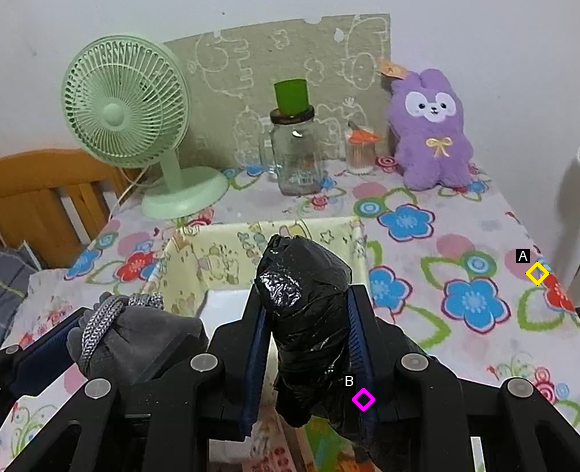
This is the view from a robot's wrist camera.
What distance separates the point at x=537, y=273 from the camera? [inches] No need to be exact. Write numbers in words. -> Fourteen inches
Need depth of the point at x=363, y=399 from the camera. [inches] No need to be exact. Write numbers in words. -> Three inches
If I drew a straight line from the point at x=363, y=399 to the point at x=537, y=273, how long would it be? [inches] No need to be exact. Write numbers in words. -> Sixteen inches
